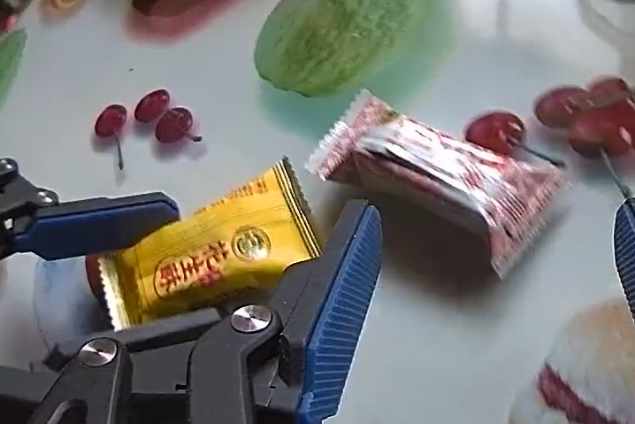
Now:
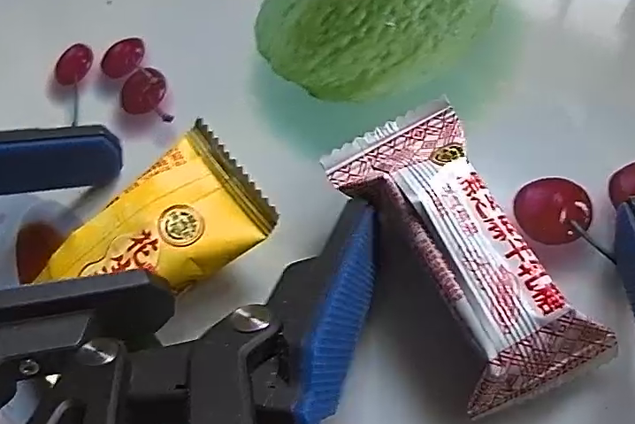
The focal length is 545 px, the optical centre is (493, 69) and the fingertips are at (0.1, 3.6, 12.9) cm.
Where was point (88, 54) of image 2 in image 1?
[122, 110]
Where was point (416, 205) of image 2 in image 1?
[386, 153]
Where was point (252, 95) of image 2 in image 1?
[262, 107]
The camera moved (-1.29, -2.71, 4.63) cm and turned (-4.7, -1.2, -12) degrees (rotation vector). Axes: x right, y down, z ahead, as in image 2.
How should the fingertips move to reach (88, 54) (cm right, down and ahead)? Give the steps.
In image 1: (122, 110)
Lens distortion: too large to triangulate
Depth by eye: about 15.7 cm
Right of the camera: about -14.6 cm
Down from the camera: about -0.5 cm
Offset = (right, down, depth) - fingertips = (-14.6, -0.5, 15.7) - (0.1, 3.6, 12.9) = (-14.7, -4.1, 2.8) cm
Would the fingertips close on that exact spot? no
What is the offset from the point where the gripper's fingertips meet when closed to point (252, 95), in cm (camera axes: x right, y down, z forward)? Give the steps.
In image 1: (262, 107)
Lens distortion: noticeable, but triangulation still works here
Corrected for the turn = (262, 107) rotated by (4.7, 1.2, 12) degrees = (277, 15)
Parallax in y = 15 - 95 = -80 px
Pixels from centre = 15 - 69 = -54 px
Depth = (focal length * move down - pixels from centre * move ahead) / parallax = (545 * (-2.71) - (-54) * 4.63) / (-80) = (-1476.95 - (-250.02)) / (-80) = -1226.93 / (-80) = 15.3 cm
Right of the camera: about -7.3 cm
Down from the camera: about 0.8 cm
Offset = (right, down, depth) - fingertips = (-7.3, 0.8, 15.3) - (0.1, 3.6, 12.9) = (-7.4, -2.8, 2.4) cm
Would the fingertips close on that exact spot? no
